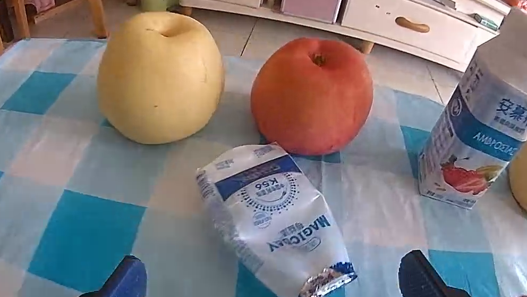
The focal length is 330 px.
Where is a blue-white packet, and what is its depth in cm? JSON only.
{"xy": [263, 204], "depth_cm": 15.8}
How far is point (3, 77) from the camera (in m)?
0.23
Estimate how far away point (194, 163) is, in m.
0.20
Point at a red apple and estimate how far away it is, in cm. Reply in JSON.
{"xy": [313, 89], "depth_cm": 17.4}
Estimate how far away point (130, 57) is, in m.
0.15
